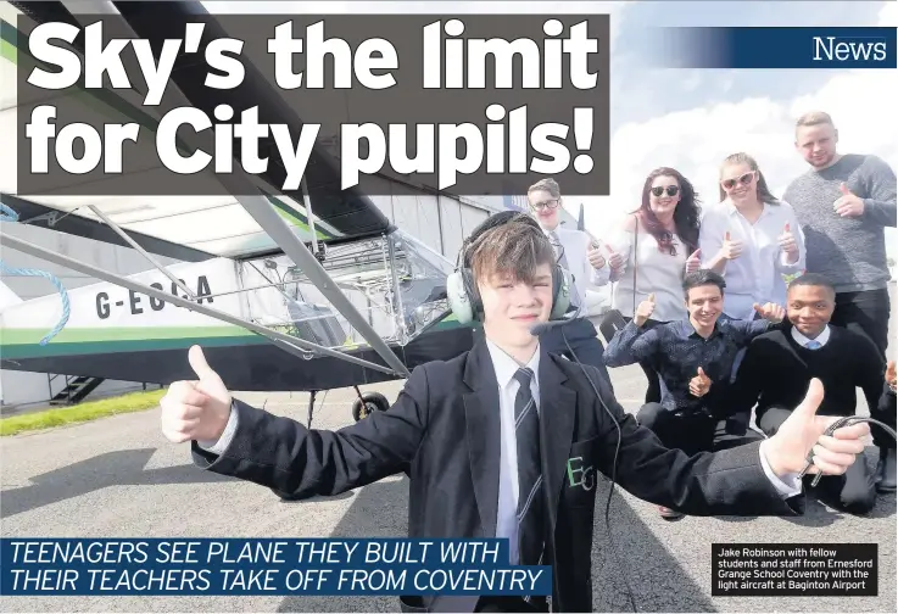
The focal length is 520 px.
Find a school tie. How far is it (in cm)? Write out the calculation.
Position in the image: (529, 473)
Endpoints: (524, 368), (531, 563)
Size in pixels = sqrt((531 - 524)^2 + (563 - 368)^2) = 195 px
Actual size ≈ 31.7 cm
Distance = focal length * actual size / size in pixels = 520 * 31.7 / 195 = 84.5 cm
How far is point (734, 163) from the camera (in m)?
1.08
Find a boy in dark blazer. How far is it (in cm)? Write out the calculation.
Position in the image: (502, 437)
Endpoints: (166, 418), (848, 462)
Size in pixels = sqrt((848 - 166)^2 + (462 - 418)^2) = 683 px
Actual size ≈ 110.0 cm
Distance = focal length * actual size / size in pixels = 520 * 110.0 / 683 = 83.7 cm
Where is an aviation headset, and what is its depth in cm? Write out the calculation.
Position in the image: (468, 284)
Endpoints: (446, 279), (569, 272)
Size in pixels = sqrt((569 - 446)^2 + (279 - 272)^2) = 123 px
Actual size ≈ 21.5 cm
Distance = focal length * actual size / size in pixels = 520 * 21.5 / 123 = 90.9 cm
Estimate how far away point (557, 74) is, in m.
1.02
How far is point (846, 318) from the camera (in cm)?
113.6
